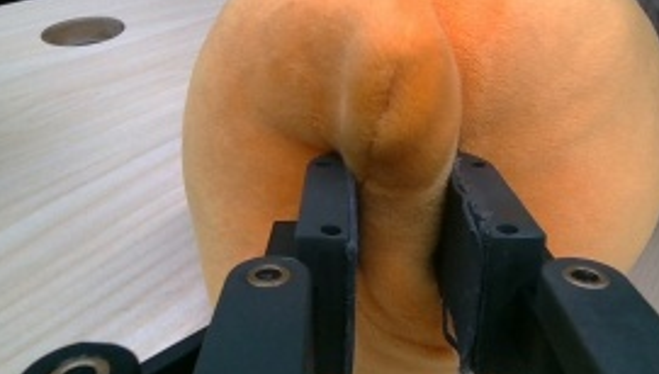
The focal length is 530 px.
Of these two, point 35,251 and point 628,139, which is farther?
point 35,251

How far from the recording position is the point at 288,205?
10.4 cm

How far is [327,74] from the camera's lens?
8.9cm

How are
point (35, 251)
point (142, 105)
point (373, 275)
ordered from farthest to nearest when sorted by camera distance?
point (142, 105) → point (35, 251) → point (373, 275)

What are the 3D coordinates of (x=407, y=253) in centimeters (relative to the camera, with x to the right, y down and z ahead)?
(1.4, 1.2, 9.3)

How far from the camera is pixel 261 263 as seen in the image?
72 mm

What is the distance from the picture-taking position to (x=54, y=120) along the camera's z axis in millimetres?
251

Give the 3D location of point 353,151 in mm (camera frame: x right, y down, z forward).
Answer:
(4, -6, 90)

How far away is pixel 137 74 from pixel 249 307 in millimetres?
257

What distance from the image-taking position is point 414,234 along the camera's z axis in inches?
3.63

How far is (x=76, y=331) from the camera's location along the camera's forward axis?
6.22 inches

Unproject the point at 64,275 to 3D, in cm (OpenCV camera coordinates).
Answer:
(-8.6, 2.9, 17.5)

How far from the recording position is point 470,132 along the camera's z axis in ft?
0.316

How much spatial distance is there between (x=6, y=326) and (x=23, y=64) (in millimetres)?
193

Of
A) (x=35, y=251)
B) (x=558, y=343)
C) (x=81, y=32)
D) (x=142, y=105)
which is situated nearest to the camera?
(x=558, y=343)

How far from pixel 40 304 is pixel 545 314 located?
15.3cm

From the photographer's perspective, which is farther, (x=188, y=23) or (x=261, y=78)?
(x=188, y=23)

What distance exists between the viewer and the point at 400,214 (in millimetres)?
91

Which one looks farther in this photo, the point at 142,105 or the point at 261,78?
the point at 142,105

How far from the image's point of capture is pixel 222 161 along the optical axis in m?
0.109

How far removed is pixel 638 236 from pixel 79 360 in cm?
11.0

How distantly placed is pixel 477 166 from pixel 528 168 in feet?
0.039
